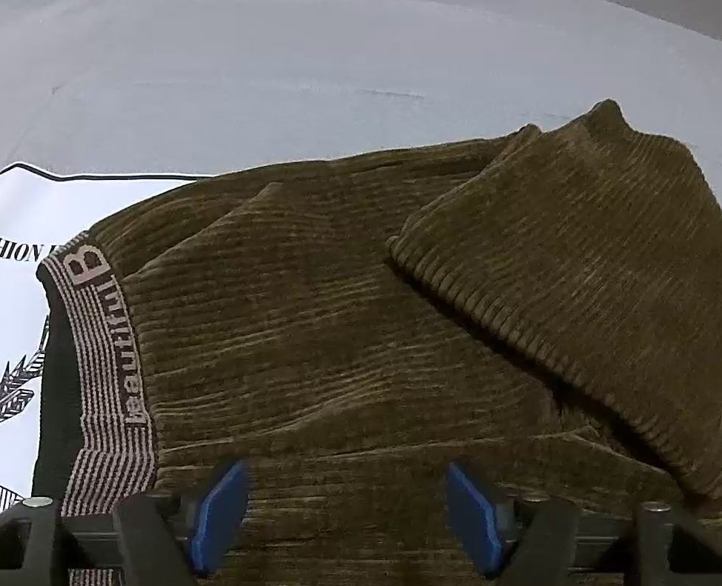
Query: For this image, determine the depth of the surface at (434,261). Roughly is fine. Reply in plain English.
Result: From the viewpoint of this photo, the surface at (434,261) is 33 centimeters away.
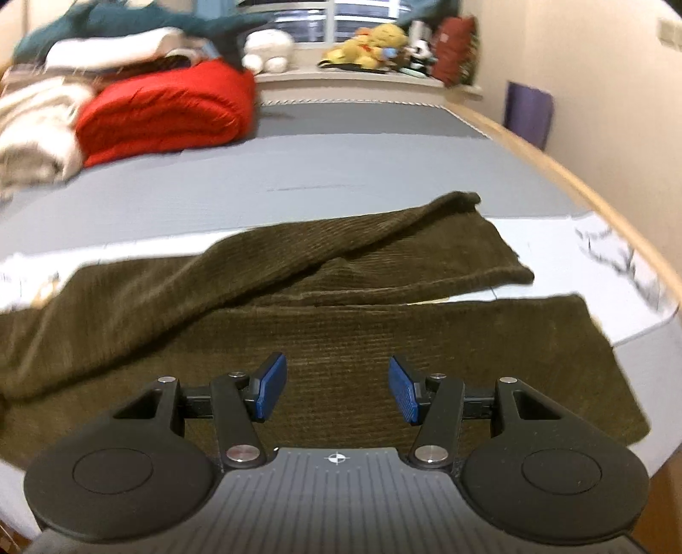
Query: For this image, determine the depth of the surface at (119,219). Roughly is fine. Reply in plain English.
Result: From the viewpoint of this photo, the surface at (119,219) is 60 centimeters away.
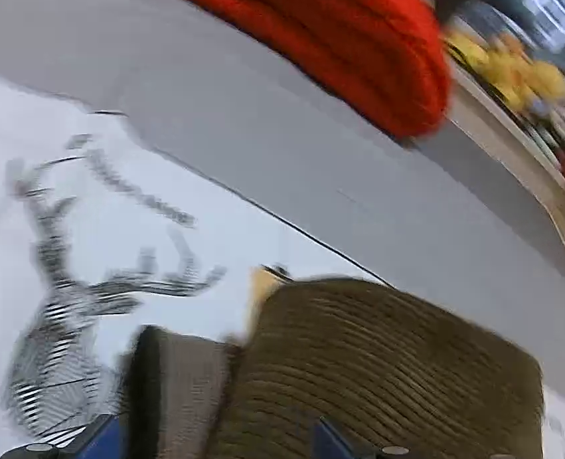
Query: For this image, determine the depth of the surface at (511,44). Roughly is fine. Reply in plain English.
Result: From the viewpoint of this photo, the surface at (511,44) is 172 centimeters away.
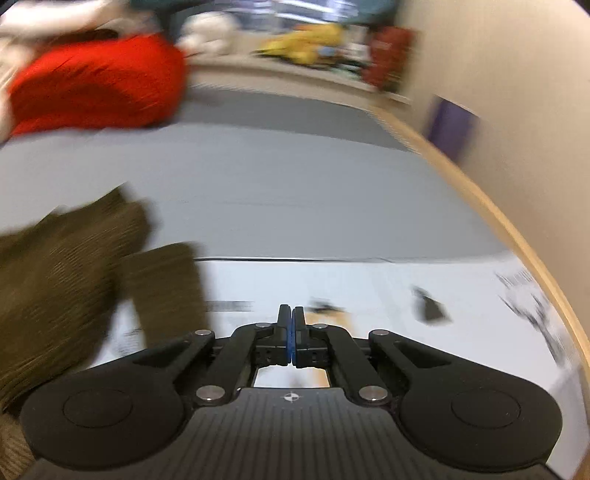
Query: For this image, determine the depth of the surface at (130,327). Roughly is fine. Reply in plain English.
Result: From the viewpoint of this photo, the surface at (130,327) is 26 centimeters away.
